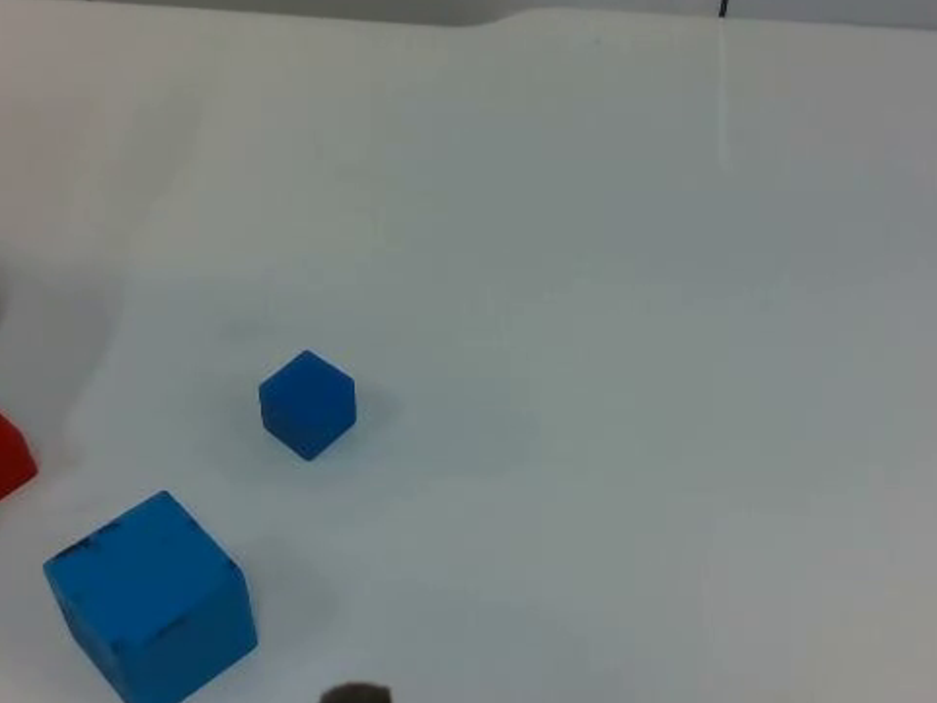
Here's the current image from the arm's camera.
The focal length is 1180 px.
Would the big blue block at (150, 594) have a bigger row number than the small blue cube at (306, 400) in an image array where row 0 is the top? yes
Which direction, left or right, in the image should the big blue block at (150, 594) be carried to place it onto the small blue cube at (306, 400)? right
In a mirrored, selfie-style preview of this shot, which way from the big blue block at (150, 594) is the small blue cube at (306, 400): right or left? left
